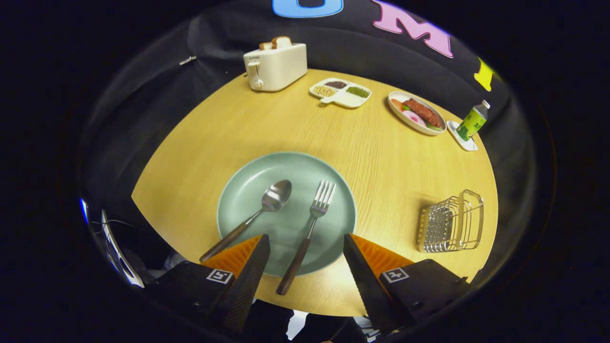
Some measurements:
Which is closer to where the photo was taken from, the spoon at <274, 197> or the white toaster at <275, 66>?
the spoon

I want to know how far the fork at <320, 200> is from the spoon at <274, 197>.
3 inches

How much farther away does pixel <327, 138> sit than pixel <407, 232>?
4 inches

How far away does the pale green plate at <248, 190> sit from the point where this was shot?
9 inches

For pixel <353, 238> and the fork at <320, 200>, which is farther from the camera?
the fork at <320, 200>

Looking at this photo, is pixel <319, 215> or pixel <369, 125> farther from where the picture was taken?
pixel <369, 125>

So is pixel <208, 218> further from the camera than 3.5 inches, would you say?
yes

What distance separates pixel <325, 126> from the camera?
12 inches

